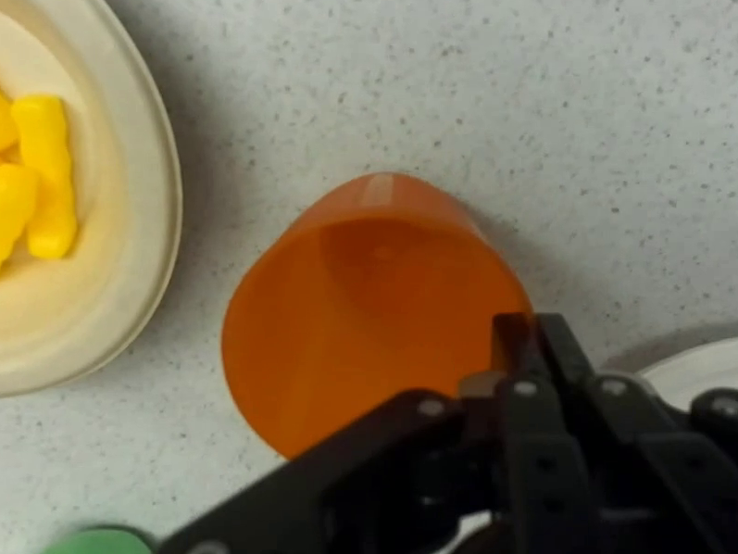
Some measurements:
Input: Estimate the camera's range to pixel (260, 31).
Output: 8.4in.
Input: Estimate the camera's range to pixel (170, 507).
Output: 11.8in.
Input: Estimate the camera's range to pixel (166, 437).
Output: 11.2in.
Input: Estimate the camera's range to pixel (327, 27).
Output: 8.4in.
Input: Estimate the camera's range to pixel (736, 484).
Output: 3.6in.
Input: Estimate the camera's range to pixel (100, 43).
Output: 7.0in.
